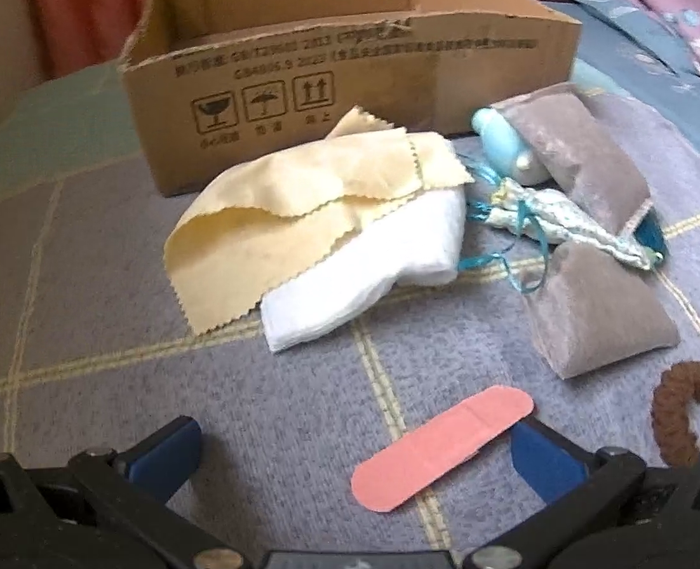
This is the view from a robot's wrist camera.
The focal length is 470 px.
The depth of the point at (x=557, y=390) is 16.0 centimeters.
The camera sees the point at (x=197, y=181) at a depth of 23.6 centimeters.
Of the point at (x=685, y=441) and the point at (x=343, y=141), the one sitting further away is the point at (x=343, y=141).
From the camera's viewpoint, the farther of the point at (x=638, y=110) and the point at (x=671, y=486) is the point at (x=638, y=110).
